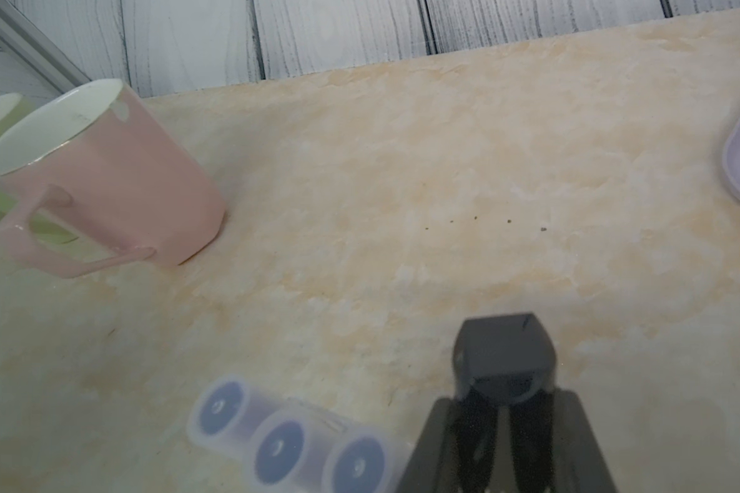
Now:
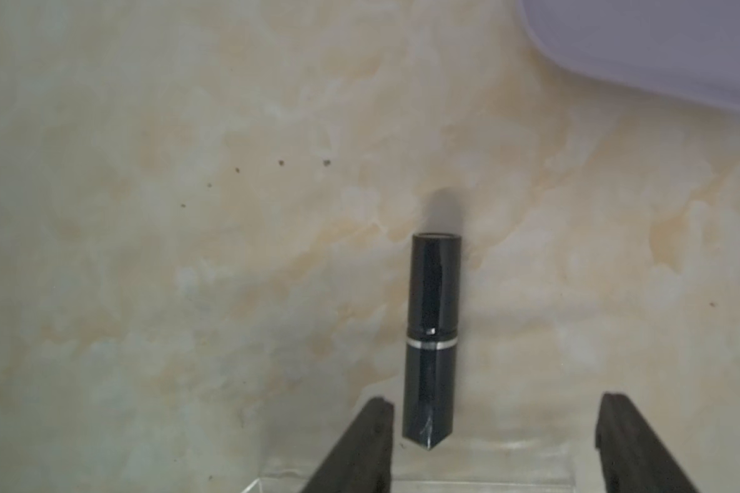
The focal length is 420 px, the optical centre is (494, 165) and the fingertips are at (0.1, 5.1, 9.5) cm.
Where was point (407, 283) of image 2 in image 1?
[583, 329]
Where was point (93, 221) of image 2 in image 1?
[361, 221]
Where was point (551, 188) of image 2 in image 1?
[732, 293]
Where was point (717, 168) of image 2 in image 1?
out of view
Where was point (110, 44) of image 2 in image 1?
[427, 137]
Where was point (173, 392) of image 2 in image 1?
[347, 354]
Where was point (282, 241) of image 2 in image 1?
[489, 269]
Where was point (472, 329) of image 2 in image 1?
[637, 389]
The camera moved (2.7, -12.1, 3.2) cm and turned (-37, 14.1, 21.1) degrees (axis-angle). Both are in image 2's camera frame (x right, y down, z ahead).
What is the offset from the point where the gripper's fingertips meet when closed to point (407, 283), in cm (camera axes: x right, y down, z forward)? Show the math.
Same point in image 1: (583, 329)
Lens distortion: small
Corrected for the turn = (583, 329) rotated by (37, -14.1, -21.1) degrees = (477, 29)
Shift in y = 29 − 283 = -254 px
Pixels from centre = 29 − 165 = -136 px
Depth = (focal length × move down − pixels from centre × move ahead) / shift = (420 × (-12.1) − (-136) × 3.2) / (-254) = (-5082 − (-435.2)) / (-254) = -4646.8 / (-254) = 18.3 cm
Right of the camera ≈ -3.8 cm
Down from the camera ≈ 4.8 cm
From the fingertips = (right, down, depth) − fingertips = (-3.8, 4.8, 18.3) − (0.1, 5.1, 9.5) = (-3.9, -0.3, 8.8) cm
If I closed now, would that point be between the fingertips? no
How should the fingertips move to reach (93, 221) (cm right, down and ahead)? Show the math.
Same point in image 1: (361, 221)
Lens distortion: small
Corrected for the turn = (361, 221) rotated by (37, -14.1, -21.1) degrees = (194, 6)
Shift in y = 6 − 221 = -215 px
Pixels from centre = 6 − 165 = -159 px
Depth = (focal length × move down − pixels from centre × move ahead) / shift = (420 × (-12.1) − (-159) × 3.2) / (-215) = (-5082 − (-508.8)) / (-215) = -4573.2 / (-215) = 21.3 cm
Right of the camera ≈ -20.4 cm
Down from the camera ≈ 2.6 cm
From the fingertips = (right, down, depth) − fingertips = (-20.4, 2.6, 21.3) − (0.1, 5.1, 9.5) = (-20.5, -2.5, 11.8) cm
If I closed now, would that point be between the fingertips? no
